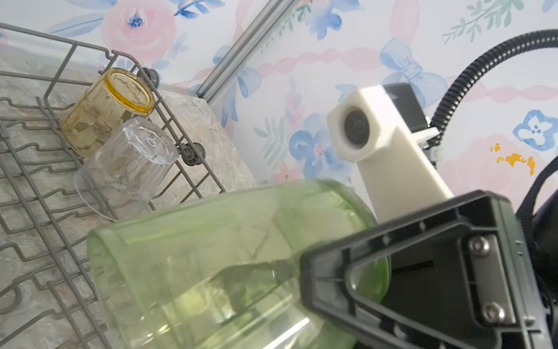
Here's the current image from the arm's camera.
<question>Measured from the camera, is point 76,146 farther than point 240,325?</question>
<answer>Yep</answer>
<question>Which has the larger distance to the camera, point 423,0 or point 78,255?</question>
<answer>Point 423,0</answer>
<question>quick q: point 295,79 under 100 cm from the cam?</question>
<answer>Yep</answer>
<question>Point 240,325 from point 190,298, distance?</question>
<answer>1.7 cm</answer>
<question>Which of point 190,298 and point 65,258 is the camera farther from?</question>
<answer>Point 65,258</answer>
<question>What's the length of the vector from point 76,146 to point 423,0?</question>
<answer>61.3 cm</answer>
